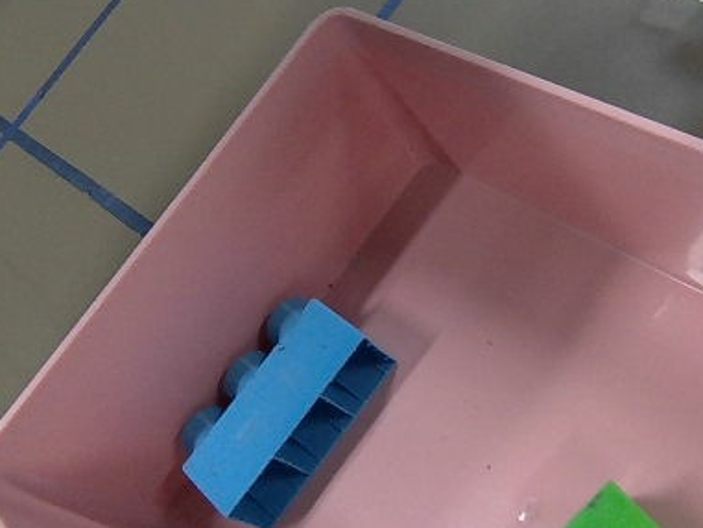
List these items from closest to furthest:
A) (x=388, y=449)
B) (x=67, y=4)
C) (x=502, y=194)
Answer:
(x=388, y=449) < (x=502, y=194) < (x=67, y=4)

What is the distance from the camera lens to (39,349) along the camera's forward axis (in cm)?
52.1

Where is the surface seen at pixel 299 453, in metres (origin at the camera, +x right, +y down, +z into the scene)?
(-0.022, 0.082, 0.372)

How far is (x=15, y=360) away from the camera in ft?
1.730

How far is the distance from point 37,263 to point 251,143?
0.255 metres

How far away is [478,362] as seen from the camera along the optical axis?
371 mm

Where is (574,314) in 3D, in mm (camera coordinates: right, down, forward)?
(95, 22, 359)

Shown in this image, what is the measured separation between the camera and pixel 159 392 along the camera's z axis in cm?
38.6

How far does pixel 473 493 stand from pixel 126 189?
0.311 m

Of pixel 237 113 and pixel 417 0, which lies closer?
pixel 417 0

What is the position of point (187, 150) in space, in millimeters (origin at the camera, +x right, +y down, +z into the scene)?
(-100, -70, 537)

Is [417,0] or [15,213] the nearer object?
[417,0]

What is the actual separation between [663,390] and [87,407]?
0.769 feet

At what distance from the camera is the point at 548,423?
0.344 m

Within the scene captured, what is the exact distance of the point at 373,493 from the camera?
36.8cm

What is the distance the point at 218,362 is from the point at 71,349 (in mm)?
73

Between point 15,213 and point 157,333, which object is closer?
point 157,333

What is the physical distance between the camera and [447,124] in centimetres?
37.9

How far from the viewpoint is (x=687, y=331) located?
1.090 ft

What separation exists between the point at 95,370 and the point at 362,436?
11.7 cm

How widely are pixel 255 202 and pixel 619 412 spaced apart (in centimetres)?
17.6

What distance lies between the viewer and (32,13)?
70.3cm

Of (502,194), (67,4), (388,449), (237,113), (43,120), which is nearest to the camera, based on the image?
(388,449)
